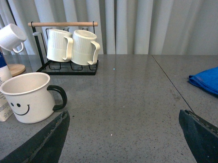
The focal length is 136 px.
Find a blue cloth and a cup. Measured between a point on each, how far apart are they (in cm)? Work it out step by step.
Blue cloth: at (205, 78), depth ≈ 42.4 cm
Cup: at (28, 96), depth ≈ 26.2 cm
Difference across the image ≈ 46.5 cm
Depth difference = 42.4 - 26.2 = 16.2 cm
Distance = sqrt(difference across the image^2 + depth difference^2) = sqrt(46.5^2 + 16.2^2) = 49.2 cm
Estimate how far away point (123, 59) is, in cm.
66.1
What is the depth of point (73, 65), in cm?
58.1
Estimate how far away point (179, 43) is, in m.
0.722
